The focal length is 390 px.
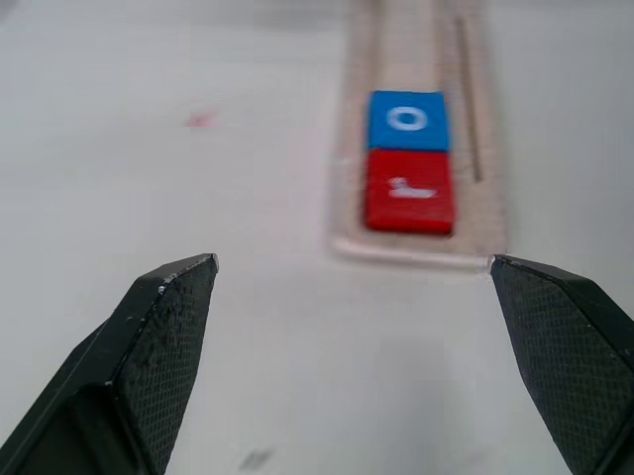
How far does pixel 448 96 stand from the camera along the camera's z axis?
170 millimetres

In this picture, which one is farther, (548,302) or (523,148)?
(523,148)

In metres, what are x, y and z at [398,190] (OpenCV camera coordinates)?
(0.030, -0.018, 0.142)

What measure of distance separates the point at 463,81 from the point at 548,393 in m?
0.144

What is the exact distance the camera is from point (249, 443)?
100mm

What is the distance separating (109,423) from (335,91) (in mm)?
155

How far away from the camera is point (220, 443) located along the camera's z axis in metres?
0.097

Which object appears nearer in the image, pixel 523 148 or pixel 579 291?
pixel 579 291

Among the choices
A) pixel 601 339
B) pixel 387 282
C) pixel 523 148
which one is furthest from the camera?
pixel 523 148

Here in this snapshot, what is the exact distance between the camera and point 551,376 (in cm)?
7.6

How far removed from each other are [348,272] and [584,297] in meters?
0.075

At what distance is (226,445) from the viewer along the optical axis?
98 millimetres

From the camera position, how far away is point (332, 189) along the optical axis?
150 millimetres

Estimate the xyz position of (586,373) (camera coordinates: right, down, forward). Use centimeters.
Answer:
(4.6, 2.3, 6.6)

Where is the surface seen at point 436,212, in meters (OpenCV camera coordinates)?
(0.042, -0.010, 0.138)

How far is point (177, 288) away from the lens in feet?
0.247

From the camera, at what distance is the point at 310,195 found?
14.9cm

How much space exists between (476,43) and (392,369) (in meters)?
0.163

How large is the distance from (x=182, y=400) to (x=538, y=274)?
7.7 cm

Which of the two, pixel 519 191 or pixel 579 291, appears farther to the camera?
pixel 519 191

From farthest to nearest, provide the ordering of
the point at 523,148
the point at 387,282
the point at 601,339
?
the point at 523,148, the point at 387,282, the point at 601,339

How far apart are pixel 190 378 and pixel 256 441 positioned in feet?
0.109

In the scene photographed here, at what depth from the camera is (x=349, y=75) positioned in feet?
0.587
